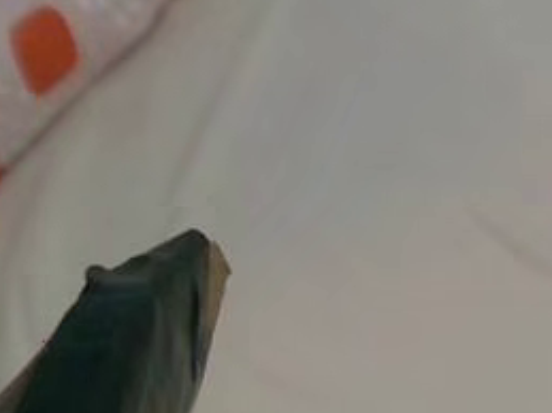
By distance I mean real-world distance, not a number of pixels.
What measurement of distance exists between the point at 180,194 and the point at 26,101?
0.134 m

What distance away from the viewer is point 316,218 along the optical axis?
55.5 cm

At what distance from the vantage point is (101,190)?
0.612 m

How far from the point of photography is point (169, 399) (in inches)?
3.44

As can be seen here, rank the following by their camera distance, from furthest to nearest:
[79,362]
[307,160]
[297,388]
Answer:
[307,160] > [297,388] > [79,362]

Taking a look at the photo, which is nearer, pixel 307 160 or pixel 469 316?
pixel 469 316

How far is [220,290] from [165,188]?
1.633 feet

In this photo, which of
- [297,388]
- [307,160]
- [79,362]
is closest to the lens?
[79,362]

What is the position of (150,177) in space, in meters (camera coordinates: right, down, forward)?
(-0.084, -0.020, 0.613)

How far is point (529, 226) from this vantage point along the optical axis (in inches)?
20.33

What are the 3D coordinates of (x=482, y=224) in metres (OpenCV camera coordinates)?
(0.125, 0.011, 0.523)

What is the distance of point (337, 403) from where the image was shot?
45.1 centimetres

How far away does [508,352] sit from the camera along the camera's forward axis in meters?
0.453

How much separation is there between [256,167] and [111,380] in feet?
1.739

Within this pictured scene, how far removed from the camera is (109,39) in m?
0.697

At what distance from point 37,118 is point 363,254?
270mm

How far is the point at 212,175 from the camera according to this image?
23.77 inches

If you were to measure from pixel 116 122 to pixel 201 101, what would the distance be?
0.064 m

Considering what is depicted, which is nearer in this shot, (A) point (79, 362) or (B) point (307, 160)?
(A) point (79, 362)

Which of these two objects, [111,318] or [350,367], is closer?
[111,318]

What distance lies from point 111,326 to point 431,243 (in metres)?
0.453

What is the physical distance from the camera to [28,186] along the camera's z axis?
62.9cm

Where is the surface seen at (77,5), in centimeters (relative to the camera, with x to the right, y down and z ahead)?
(-14.5, -14.9, 66.4)
